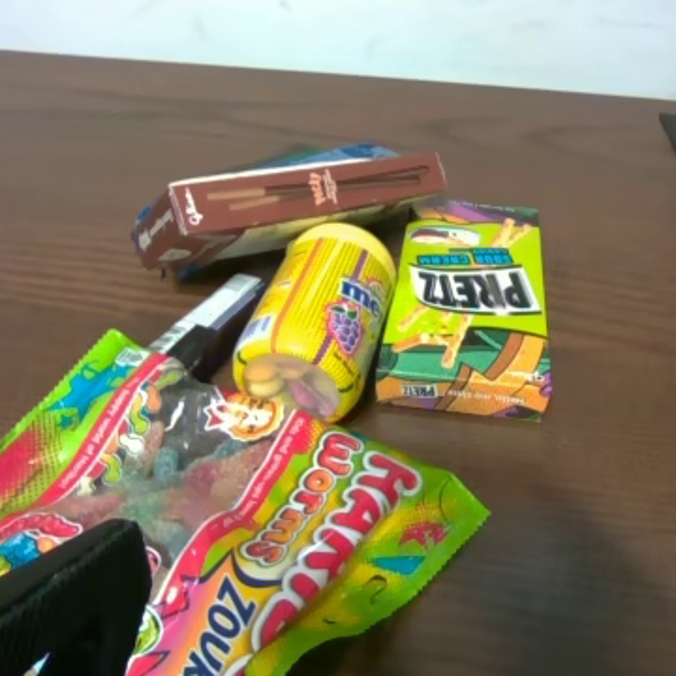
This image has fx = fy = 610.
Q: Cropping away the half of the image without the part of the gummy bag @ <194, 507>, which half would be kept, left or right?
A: Left.
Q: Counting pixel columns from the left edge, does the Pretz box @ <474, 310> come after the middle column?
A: Yes.
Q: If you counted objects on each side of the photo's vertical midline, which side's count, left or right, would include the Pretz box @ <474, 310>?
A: Right.
